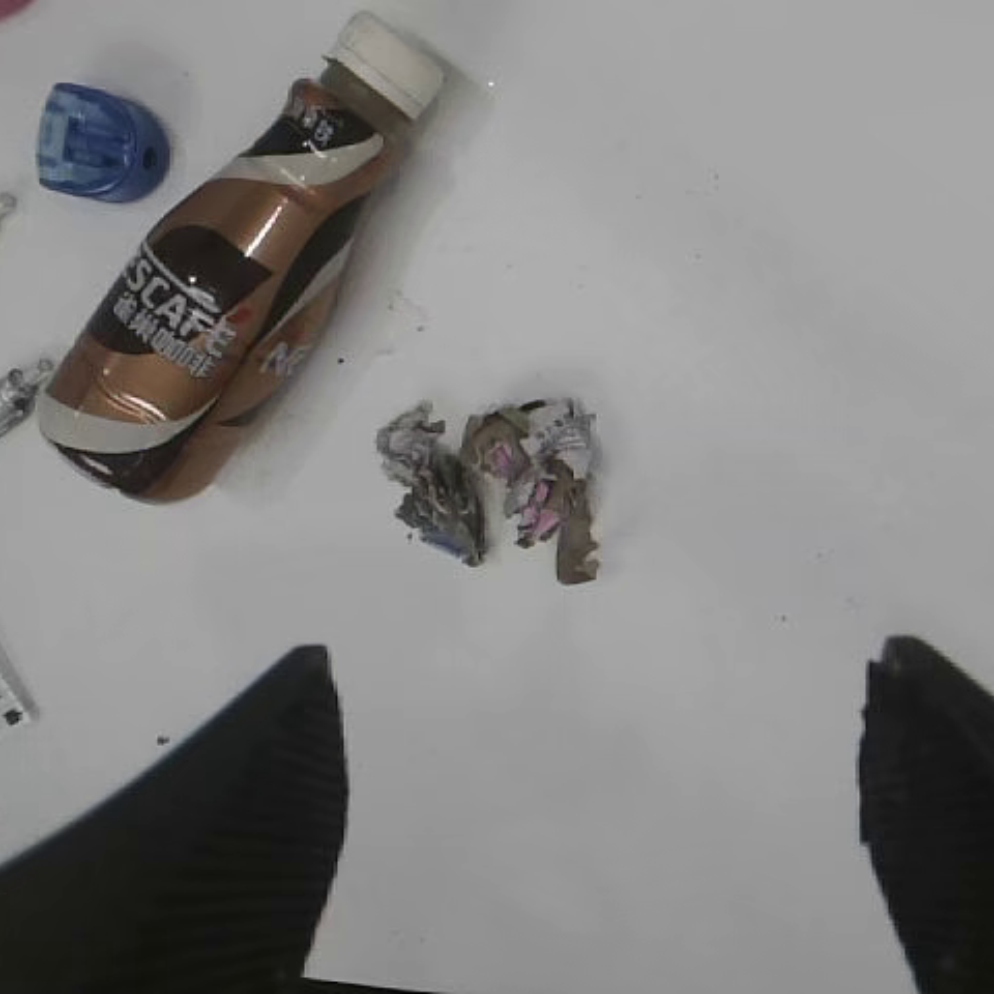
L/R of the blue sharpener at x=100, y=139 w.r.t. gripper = left
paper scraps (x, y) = x=539, y=498
